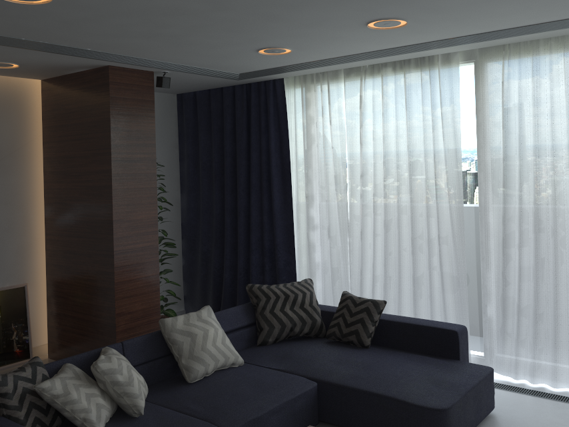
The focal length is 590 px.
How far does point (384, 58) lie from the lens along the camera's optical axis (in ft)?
15.6

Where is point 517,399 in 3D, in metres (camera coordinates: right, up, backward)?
(1.64, -1.30, -4.21)

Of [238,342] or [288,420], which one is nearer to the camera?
[288,420]

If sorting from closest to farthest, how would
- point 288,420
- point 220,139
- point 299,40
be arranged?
point 288,420 → point 299,40 → point 220,139

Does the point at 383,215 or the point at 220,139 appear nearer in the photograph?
the point at 383,215

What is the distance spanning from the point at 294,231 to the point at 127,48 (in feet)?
8.02

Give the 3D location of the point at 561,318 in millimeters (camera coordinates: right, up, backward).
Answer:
(2003, -754, -4284)

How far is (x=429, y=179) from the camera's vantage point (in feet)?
16.0

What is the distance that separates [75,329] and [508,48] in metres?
4.27

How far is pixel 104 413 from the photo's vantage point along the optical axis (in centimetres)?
323

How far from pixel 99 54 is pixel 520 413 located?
12.6 ft

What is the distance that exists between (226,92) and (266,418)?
3.66 meters

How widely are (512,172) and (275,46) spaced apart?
2021mm

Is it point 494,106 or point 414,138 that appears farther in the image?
point 414,138

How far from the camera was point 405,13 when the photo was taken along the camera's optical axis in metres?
3.34

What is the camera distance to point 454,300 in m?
4.86

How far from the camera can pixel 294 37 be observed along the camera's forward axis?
390cm

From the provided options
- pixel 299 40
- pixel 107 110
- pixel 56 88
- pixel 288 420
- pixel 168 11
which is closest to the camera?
pixel 168 11

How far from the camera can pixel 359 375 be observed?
388 cm

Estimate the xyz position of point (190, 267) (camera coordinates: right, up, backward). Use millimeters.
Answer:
(-1048, -599, -6712)

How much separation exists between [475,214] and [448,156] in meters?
0.52

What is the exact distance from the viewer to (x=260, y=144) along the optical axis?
595 centimetres

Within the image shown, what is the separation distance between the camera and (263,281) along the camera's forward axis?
607 centimetres
